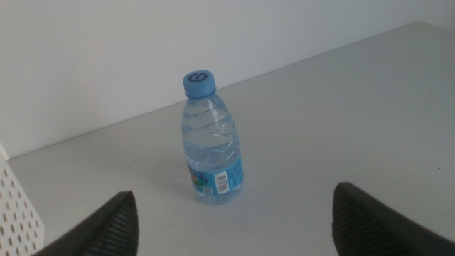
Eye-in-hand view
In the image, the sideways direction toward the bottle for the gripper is left.
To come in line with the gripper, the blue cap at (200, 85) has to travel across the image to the right.
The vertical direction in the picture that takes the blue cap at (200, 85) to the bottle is down.
